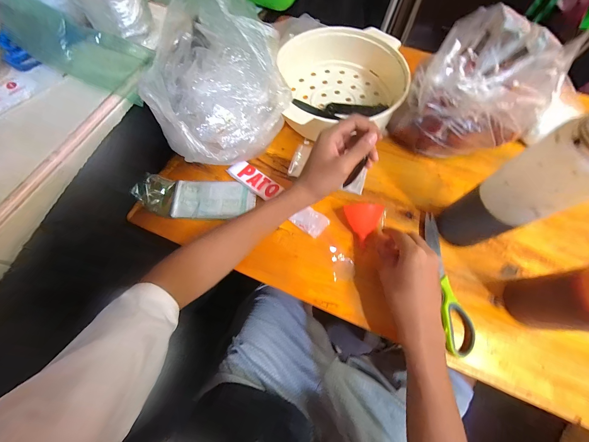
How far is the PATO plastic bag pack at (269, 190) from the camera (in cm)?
40.8
